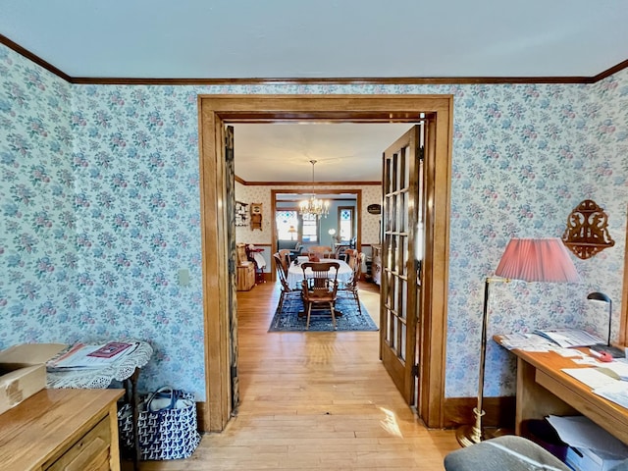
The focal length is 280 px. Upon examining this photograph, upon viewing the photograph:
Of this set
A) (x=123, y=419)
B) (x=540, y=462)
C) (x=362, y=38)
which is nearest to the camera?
(x=540, y=462)

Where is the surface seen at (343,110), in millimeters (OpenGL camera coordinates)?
(200, 835, -1869)

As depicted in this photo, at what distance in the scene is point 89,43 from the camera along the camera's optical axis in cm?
148

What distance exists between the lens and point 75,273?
1.85 m

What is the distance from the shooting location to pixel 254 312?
4531mm

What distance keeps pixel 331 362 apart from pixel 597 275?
2.26 meters

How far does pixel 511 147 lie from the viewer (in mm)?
1886

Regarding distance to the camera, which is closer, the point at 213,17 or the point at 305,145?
the point at 213,17

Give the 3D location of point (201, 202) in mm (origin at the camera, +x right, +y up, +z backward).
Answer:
(-753, 220, -1876)

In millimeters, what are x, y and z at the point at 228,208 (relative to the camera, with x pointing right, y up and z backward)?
(-635, 200, -2072)

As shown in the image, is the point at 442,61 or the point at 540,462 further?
the point at 442,61

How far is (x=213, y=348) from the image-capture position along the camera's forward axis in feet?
6.32

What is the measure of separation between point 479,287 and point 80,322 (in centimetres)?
273

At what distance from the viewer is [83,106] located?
1.83 meters

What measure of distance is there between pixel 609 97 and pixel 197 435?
11.1ft

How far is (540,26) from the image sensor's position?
1.36 meters

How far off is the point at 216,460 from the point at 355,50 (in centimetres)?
255

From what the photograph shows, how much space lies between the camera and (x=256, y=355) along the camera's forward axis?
3.07m

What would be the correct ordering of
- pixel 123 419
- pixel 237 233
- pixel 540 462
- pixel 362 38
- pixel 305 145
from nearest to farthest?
pixel 540 462
pixel 362 38
pixel 123 419
pixel 305 145
pixel 237 233

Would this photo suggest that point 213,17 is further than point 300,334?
No

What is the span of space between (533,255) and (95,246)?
2.64 meters

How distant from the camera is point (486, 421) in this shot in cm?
201

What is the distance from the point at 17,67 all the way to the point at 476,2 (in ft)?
7.53
